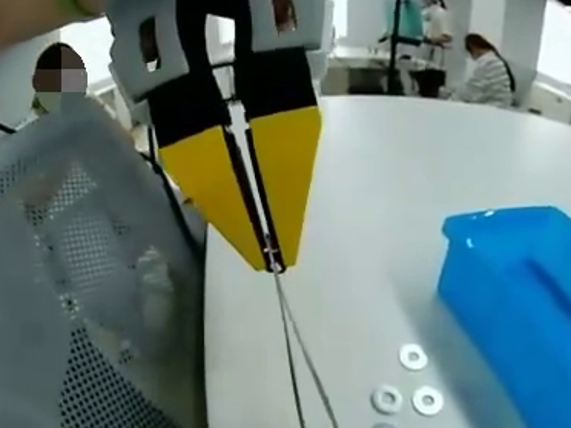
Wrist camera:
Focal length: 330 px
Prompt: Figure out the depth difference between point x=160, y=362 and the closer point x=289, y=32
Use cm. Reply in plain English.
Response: The extra depth of point x=160, y=362 over point x=289, y=32 is 6.8cm.

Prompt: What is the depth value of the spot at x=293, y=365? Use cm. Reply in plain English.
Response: The distance from the camera to the spot at x=293, y=365 is 15.7cm.

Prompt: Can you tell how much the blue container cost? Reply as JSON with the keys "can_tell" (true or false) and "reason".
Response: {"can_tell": false, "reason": "The price of the blue container can't be known from a photo."}

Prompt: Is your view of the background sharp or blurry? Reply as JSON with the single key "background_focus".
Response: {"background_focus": "blurry"}

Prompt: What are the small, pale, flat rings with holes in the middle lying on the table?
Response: They look like washers.

